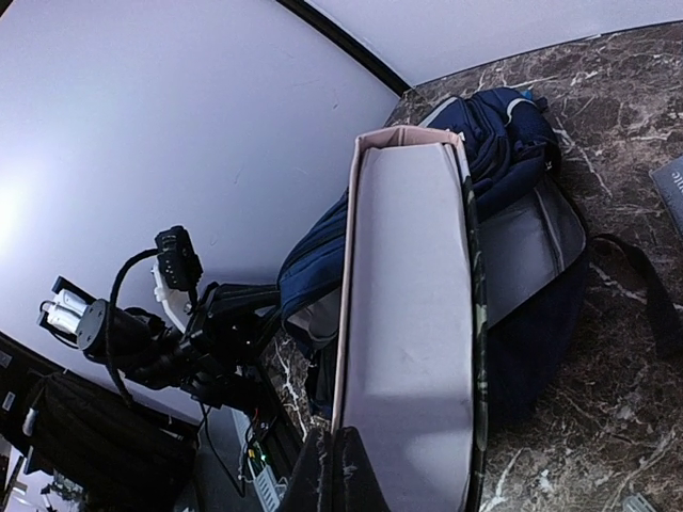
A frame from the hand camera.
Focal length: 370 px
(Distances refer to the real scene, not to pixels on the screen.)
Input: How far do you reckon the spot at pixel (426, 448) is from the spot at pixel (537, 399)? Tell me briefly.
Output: It's about 22.8 cm.
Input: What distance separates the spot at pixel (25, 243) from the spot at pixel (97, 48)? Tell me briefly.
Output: The distance is about 44.4 cm.
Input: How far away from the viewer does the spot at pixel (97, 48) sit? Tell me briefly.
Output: Roughly 58.3 cm from the viewpoint.
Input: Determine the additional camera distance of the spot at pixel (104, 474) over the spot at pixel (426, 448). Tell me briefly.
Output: The spot at pixel (104, 474) sits 54.3 cm further back.
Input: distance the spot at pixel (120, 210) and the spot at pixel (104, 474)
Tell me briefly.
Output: Close to 61.0 cm.
